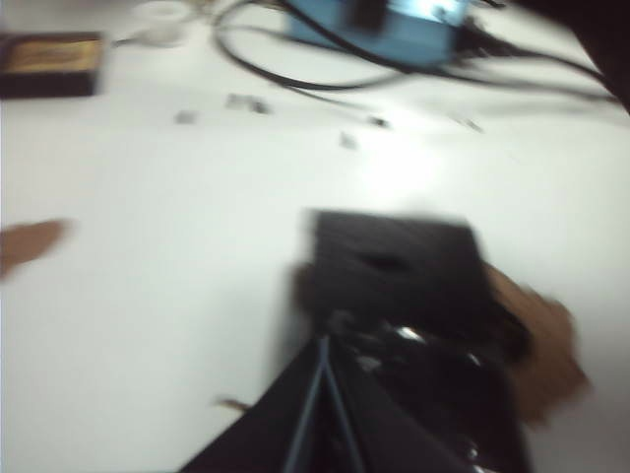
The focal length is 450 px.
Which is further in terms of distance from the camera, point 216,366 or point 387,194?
point 387,194

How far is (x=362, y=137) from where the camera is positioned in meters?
0.313

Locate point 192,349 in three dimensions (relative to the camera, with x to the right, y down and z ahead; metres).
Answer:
(-0.056, 0.047, 0.190)

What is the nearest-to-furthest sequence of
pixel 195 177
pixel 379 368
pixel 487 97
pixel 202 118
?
pixel 379 368 < pixel 195 177 < pixel 202 118 < pixel 487 97

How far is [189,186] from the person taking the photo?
0.261 meters

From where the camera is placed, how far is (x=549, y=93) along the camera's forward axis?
0.395 m

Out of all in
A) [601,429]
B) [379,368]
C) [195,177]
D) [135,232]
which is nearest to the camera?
[379,368]

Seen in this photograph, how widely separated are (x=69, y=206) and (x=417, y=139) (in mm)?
225

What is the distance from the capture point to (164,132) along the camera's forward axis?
11.68 inches

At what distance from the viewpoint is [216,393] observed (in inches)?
7.00

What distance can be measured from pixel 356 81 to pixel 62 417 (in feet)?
1.024

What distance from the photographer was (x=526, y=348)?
8.19 inches

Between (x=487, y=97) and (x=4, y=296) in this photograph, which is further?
(x=487, y=97)

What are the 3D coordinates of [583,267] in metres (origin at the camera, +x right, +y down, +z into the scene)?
(0.144, 0.016, 0.249)

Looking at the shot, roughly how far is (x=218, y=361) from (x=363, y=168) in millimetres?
157

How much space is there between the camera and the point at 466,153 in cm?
31.5

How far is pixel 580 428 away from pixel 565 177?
0.182 metres

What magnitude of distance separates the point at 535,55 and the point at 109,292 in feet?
1.468

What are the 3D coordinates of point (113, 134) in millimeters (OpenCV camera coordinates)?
(-136, -67, 291)

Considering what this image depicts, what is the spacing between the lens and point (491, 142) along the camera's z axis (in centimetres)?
32.8

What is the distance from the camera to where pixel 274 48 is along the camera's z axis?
0.403m

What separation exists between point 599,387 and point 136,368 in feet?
0.654

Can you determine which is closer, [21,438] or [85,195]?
[21,438]
